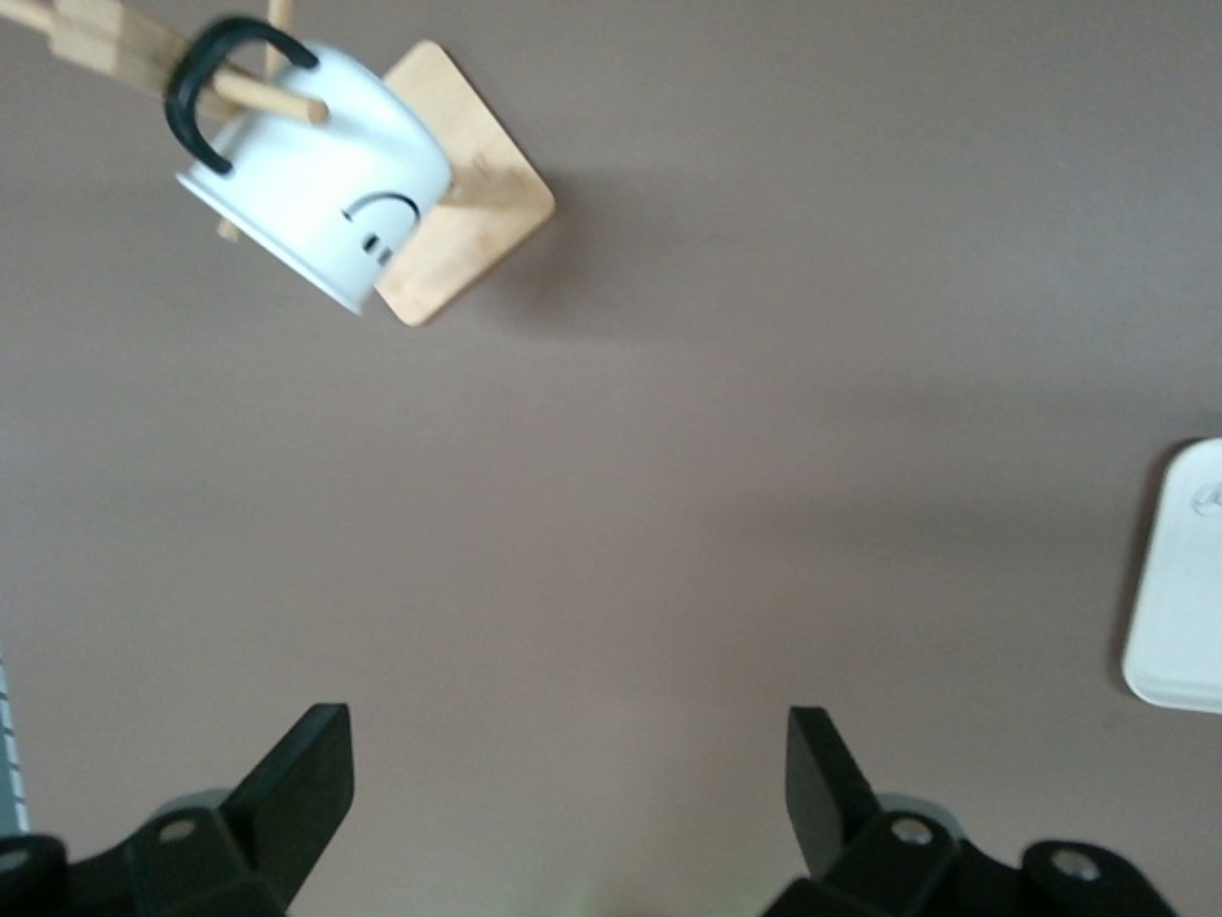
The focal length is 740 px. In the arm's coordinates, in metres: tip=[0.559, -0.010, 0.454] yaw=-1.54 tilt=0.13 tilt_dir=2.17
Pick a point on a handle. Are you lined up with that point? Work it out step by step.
Handle: pixel (226, 33)
Where the gripper would land: (667, 452)
Gap right in the picture ~ -0.151 m
Gap up in the picture ~ 0.209 m
Picture right, in the arm's axes = (cos(yaw), sin(yaw)) = (cos(-1.54), sin(-1.54)) = (0.031, -1.000)
Picture up, in the arm's axes = (-sin(yaw), cos(yaw)) = (1.000, 0.031)
Move = gap right * picture right + gap up * picture up = -0.151 * (0.031, -1.000) + 0.209 * (1.000, 0.031) = (0.204, 0.157) m
Goal = tip + move = (0.559, -0.010) + (0.204, 0.157) = (0.763, 0.147) m
Length of the move = sqrt(0.204**2 + 0.157**2) = 0.257 m
Lined up (within 0.02 m)? 0.257 >= 0.02, so no
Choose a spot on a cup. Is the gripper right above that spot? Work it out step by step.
Cup: pixel (333, 195)
Where the gripper would land: (667, 452)
Gap right in the picture ~ -0.126 m
Gap up in the picture ~ 0.153 m
Picture right, in the arm's axes = (cos(yaw), sin(yaw)) = (cos(-1.54), sin(-1.54)) = (0.031, -1.000)
Picture up, in the arm's axes = (-sin(yaw), cos(yaw)) = (1.000, 0.031)
Move = gap right * picture right + gap up * picture up = -0.126 * (0.031, -1.000) + 0.153 * (1.000, 0.031) = (0.149, 0.131) m
Goal = tip + move = (0.559, -0.010) + (0.149, 0.131) = (0.708, 0.121) m
Length of the move = sqrt(0.149**2 + 0.131**2) = 0.198 m
Lined up (within 0.02 m)? 0.198 >= 0.02, so no
